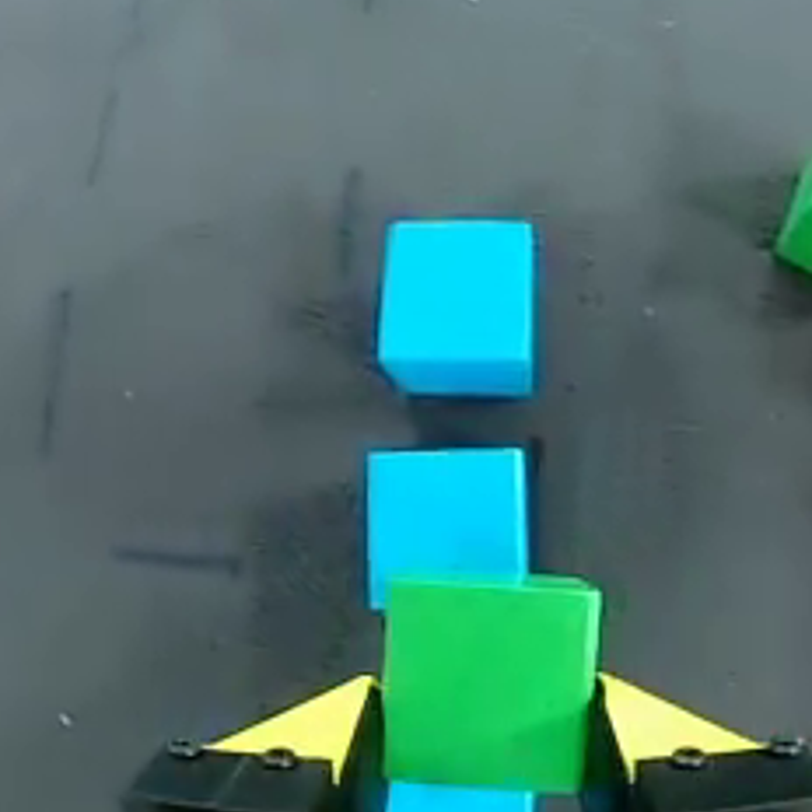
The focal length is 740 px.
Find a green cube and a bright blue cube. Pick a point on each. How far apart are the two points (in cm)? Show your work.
Green cube: at (491, 663), depth ≈ 10.2 cm
Bright blue cube: at (460, 278), depth ≈ 14.6 cm
Gap across the image ≈ 6.3 cm
Depth gap = 14.6 - 10.2 = 4.4 cm
Total distance = √(gap across the image² + depth gap²) = √(6.3² + 4.4²) = 7.7 cm
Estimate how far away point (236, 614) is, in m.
0.165
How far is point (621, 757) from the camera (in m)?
0.084
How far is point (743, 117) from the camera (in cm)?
18.3
